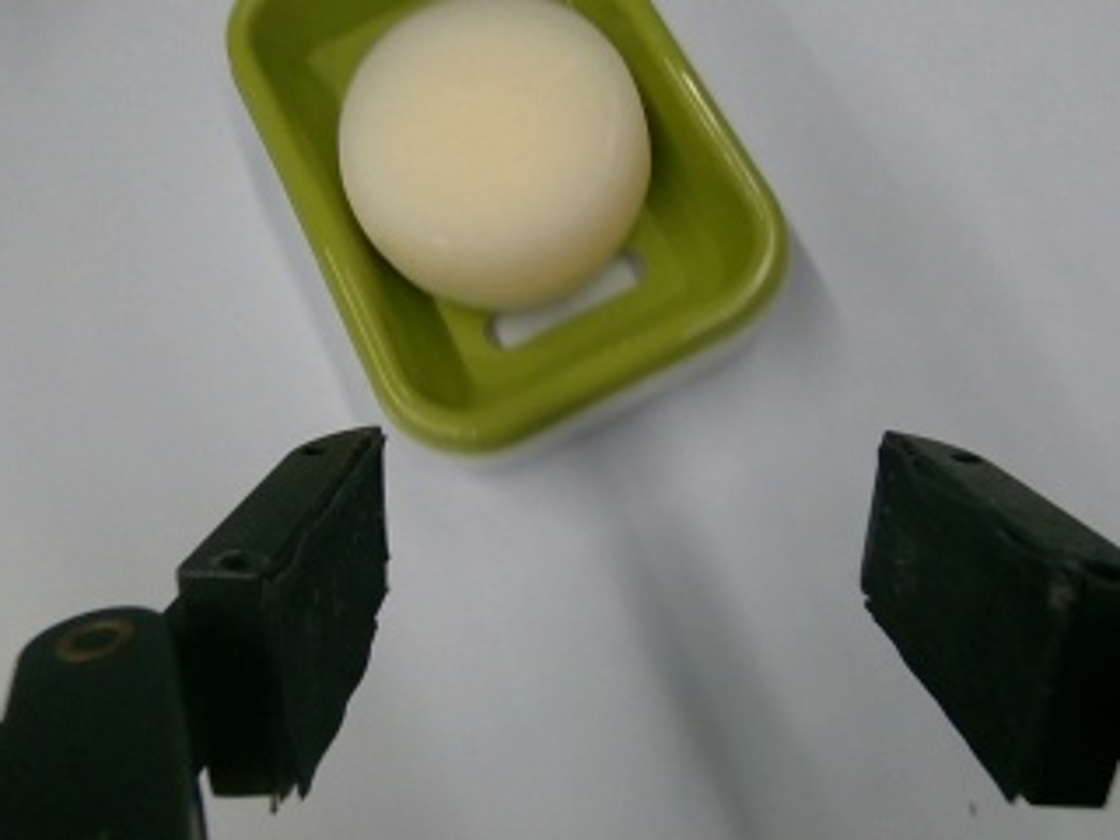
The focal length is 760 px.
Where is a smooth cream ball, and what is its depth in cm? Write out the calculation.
Pixel: (495, 117)
Edges: (341, 155), (649, 155)
Span in the image = 649 - 341 = 308 px
Actual span ≈ 6.5 cm
Distance = focal length * actual span / span in the image = 760 * 6.5 / 308 = 16.0 cm
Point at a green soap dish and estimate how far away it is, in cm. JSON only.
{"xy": [607, 358], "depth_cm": 15.4}
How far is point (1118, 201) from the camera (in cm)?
19.2
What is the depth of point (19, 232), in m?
0.216
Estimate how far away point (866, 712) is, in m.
0.170
